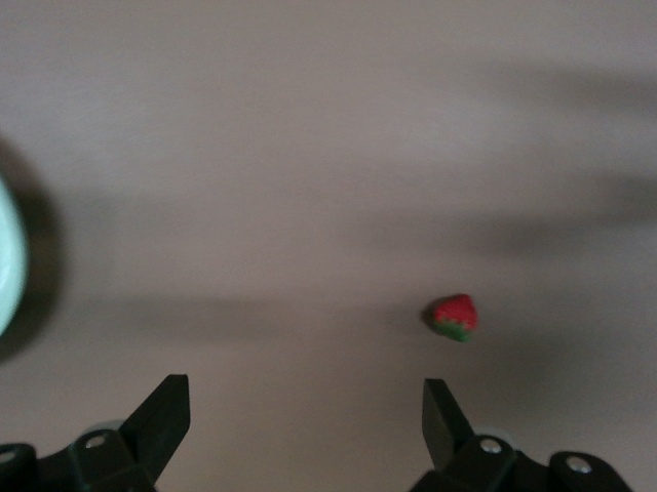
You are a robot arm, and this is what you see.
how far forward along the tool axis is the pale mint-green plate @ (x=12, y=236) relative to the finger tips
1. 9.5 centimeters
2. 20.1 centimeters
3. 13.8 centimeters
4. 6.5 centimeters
1.
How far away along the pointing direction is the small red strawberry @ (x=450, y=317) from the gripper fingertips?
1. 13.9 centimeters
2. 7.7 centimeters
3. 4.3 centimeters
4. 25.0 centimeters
1.
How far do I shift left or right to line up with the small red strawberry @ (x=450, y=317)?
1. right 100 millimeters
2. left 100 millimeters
1.
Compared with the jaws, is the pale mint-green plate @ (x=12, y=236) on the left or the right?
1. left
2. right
1.
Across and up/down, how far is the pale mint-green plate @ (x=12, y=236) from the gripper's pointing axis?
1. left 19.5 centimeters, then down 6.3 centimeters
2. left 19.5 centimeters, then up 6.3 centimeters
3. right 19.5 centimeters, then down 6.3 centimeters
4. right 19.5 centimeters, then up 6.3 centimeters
2.
